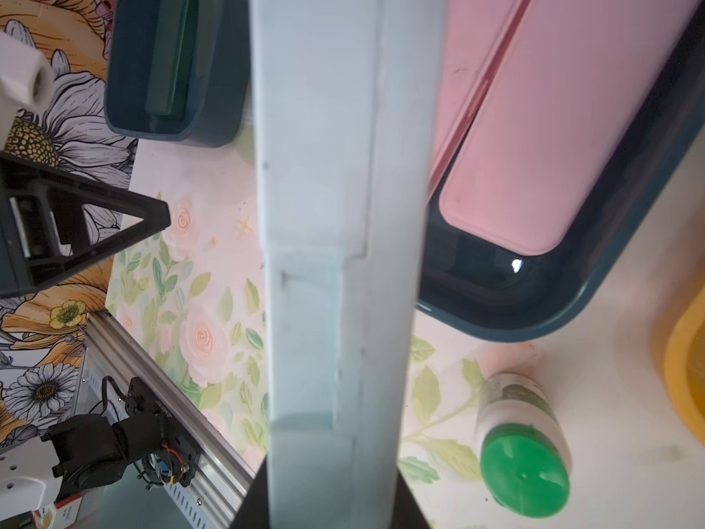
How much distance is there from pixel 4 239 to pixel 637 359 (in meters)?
0.39

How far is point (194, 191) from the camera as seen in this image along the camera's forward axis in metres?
0.44

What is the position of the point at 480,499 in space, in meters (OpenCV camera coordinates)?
(0.112, 0.193, 0.265)

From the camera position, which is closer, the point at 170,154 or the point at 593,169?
the point at 593,169

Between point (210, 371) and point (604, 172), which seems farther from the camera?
point (210, 371)

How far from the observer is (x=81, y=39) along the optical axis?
46.1 cm

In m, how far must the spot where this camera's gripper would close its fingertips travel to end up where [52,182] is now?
0.19

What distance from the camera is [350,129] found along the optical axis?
1.67 inches

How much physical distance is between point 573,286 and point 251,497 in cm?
20.5

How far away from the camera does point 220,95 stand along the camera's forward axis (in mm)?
365

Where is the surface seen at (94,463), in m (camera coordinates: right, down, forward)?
(-0.322, 0.231, 0.332)

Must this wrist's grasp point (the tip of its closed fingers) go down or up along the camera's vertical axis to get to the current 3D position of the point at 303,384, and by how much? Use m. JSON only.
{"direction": "up", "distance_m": 0.034}

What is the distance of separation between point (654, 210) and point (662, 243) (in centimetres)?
2.2

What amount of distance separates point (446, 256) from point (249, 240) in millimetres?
252

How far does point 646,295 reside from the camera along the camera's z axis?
224 millimetres

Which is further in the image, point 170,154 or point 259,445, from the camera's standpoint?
point 170,154

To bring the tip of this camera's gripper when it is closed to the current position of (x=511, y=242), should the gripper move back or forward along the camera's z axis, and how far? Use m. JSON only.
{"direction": "forward", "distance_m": 0.143}

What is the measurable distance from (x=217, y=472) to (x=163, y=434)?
109 mm

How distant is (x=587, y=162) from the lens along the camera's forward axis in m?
0.22

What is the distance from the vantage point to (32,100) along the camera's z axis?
182 millimetres

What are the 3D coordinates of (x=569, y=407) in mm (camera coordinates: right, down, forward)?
(166, 103, 241)

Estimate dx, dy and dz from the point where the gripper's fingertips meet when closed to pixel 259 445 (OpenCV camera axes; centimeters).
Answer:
(-11.6, 16.9, 28.3)

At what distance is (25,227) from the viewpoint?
5.50 inches

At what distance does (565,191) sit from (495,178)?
0.148 ft

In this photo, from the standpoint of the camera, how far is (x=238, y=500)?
1.240 ft

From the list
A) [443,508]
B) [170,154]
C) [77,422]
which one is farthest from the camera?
[170,154]

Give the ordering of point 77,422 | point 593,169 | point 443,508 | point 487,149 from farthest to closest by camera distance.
1. point 77,422
2. point 443,508
3. point 487,149
4. point 593,169
